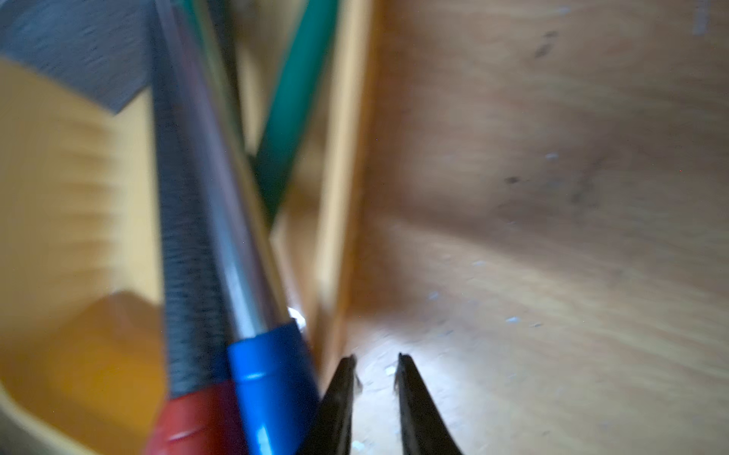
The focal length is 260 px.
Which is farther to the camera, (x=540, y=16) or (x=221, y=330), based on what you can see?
(x=540, y=16)

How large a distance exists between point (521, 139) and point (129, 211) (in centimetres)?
29.7

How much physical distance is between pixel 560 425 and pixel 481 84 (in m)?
0.19

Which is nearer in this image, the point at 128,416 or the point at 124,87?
the point at 128,416

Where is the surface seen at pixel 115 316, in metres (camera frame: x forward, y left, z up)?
(0.210, 0.209, -0.070)

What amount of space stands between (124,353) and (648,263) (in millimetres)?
341

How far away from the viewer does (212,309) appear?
10.0 cm

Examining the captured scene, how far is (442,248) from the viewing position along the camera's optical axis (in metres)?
0.15

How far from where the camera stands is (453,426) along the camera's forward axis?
0.16 meters

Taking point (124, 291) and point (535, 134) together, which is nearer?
point (535, 134)

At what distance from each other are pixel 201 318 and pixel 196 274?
17 millimetres

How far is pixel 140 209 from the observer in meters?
0.21

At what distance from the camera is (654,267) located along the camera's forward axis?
129 mm

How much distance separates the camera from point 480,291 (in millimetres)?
151

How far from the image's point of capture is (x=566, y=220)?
0.451 feet

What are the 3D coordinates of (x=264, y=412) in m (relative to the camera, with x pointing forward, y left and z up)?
(0.082, 0.034, -0.056)

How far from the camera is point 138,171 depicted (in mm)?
211

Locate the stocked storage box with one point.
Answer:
(340,158)
